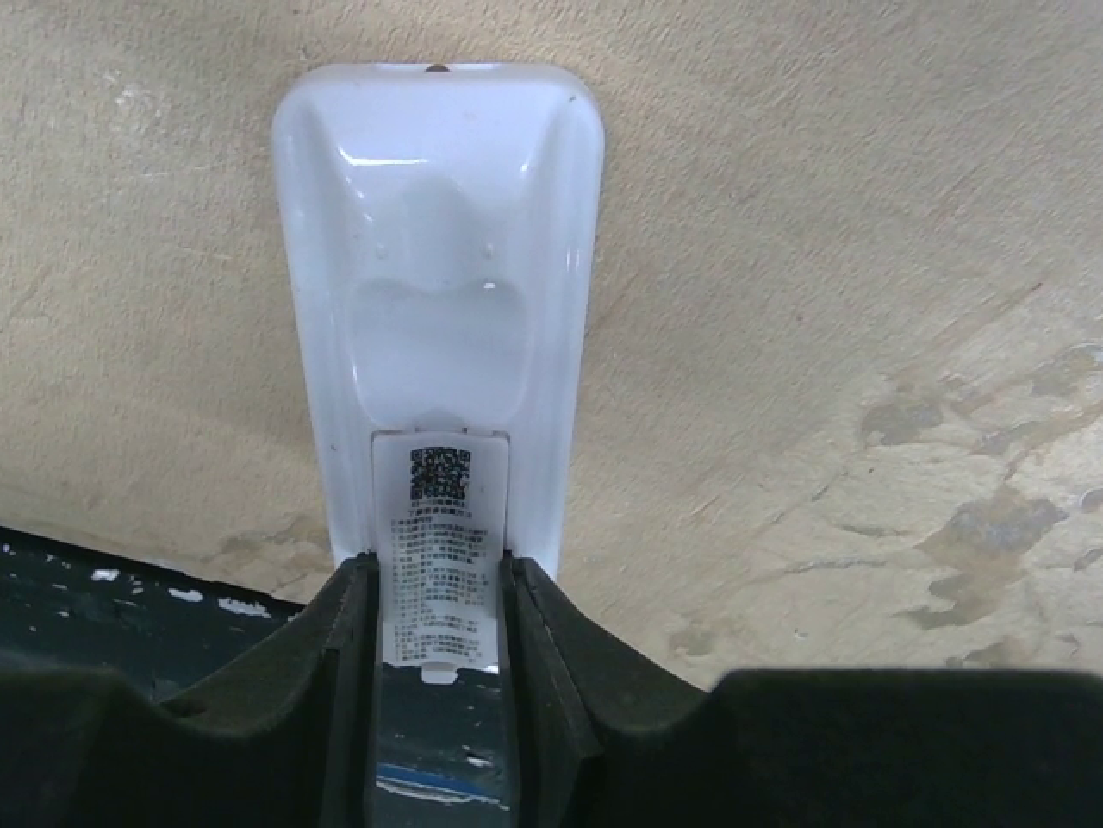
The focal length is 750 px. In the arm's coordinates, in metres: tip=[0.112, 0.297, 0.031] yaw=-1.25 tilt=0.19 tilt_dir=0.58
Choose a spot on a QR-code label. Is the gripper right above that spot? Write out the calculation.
QR-code label: at (440, 552)
Going straight down, the gripper lands at: (443, 557)
Error right in the image ≈ 0.000 m
Error up in the image ≈ 0.005 m
Image right, in the arm's axes = (cos(yaw), sin(yaw)) = (cos(-1.25), sin(-1.25)) = (0.315, -0.949)
Image up, in the arm's axes = (-sin(yaw), cos(yaw)) = (0.949, 0.315)
Move = error right × image right + error up × image up = 0.000 × (0.315, -0.949) + 0.005 × (0.949, 0.315) = (0.005, 0.002) m
Goal = tip + move = (0.112, 0.297) + (0.005, 0.002) = (0.117, 0.299) m
Length of the move = √(0.005² + 0.002²) = 0.005 m
Lined up (within 0.02 m)? 0.005 < 0.02, so yes
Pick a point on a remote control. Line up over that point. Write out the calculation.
Remote control: at (440, 259)
Going straight down, the gripper lands at: (443, 557)
Error right in the image ≈ 0.001 m
Error up in the image ≈ 0.063 m
Image right, in the arm's axes = (cos(yaw), sin(yaw)) = (cos(-1.25), sin(-1.25)) = (0.315, -0.949)
Image up, in the arm's axes = (-sin(yaw), cos(yaw)) = (0.949, 0.315)
Move = error right × image right + error up × image up = 0.001 × (0.315, -0.949) + 0.063 × (0.949, 0.315) = (0.060, 0.019) m
Goal = tip + move = (0.112, 0.297) + (0.060, 0.019) = (0.172, 0.316) m
Length of the move = √(0.060² + 0.019²) = 0.063 m
Lined up to begin with (within 0.02 m)? 0.063 ≥ 0.02, so no
